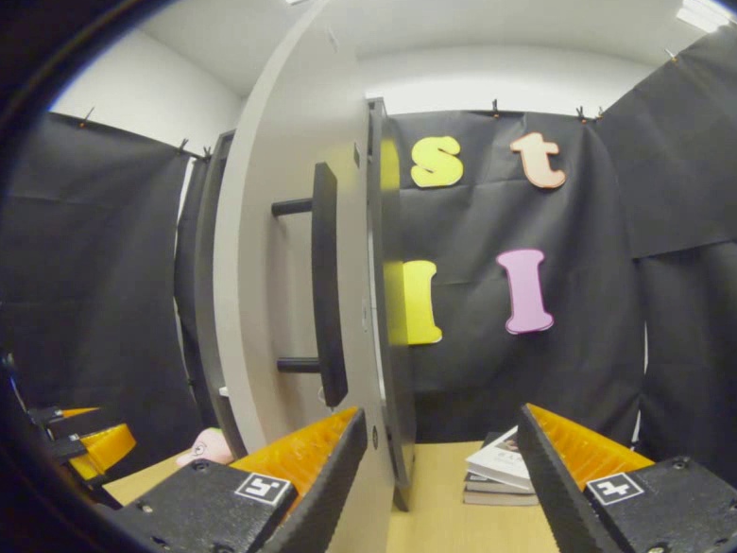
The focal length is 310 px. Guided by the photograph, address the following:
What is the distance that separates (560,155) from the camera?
29.89 inches

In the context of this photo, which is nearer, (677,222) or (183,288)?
(677,222)

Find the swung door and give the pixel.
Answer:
(277,261)

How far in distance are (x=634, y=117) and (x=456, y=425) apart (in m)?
1.392

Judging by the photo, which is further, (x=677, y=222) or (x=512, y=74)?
(x=512, y=74)

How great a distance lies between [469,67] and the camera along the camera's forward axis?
3.086 ft

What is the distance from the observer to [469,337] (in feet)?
2.674

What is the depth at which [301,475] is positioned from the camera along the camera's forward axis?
8.9cm

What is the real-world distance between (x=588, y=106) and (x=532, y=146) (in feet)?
1.241

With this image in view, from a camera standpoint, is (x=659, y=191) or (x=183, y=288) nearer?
(x=659, y=191)

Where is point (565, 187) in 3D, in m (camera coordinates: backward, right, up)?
(-0.747, 0.582, 0.328)

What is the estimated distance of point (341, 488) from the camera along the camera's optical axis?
93 mm

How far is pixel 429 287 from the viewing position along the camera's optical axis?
86.1 cm

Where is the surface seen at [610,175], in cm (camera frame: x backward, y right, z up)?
(-70.6, 76.3, 40.8)

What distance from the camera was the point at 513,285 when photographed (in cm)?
77.4

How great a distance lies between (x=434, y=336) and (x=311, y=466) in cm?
78.9

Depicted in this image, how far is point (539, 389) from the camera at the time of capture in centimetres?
73.7

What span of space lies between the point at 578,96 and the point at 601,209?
56.5 centimetres
